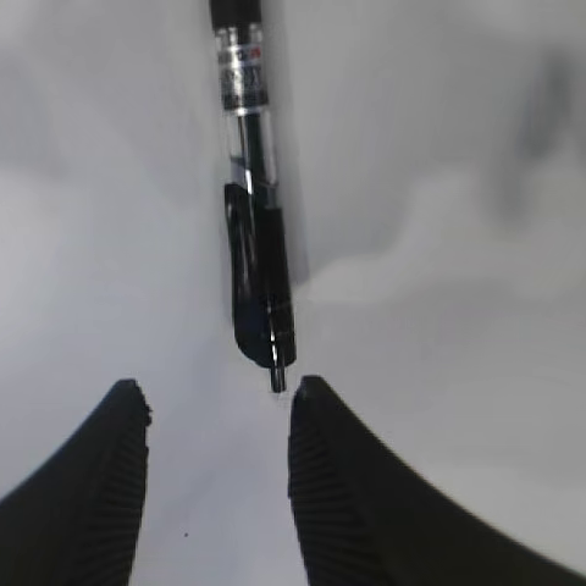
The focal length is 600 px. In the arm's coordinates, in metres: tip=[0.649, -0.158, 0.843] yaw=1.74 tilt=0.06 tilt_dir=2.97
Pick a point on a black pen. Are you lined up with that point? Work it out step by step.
Black pen: at (263, 316)
Spot straight below the gripper: (208, 307)
Gap right in the picture ≈ 0.013 m
Gap up in the picture ≈ 0.002 m
Picture right, in the arm's axes = (cos(yaw), sin(yaw)) = (cos(1.74), sin(1.74)) = (-0.168, 0.986)
Picture up, in the arm's axes = (-sin(yaw), cos(yaw)) = (-0.986, -0.168)
Move = gap right · picture right + gap up · picture up = 0.013 · (-0.168, 0.986) + 0.002 · (-0.986, -0.168) = (-0.004, 0.012) m
Goal = tip + move = (0.649, -0.158) + (-0.004, 0.012) = (0.645, -0.146) m
Length of the move = √((-0.004)² + 0.012²) = 0.013 m
Lined up (within 0.02 m)? 0.013 < 0.02, so yes
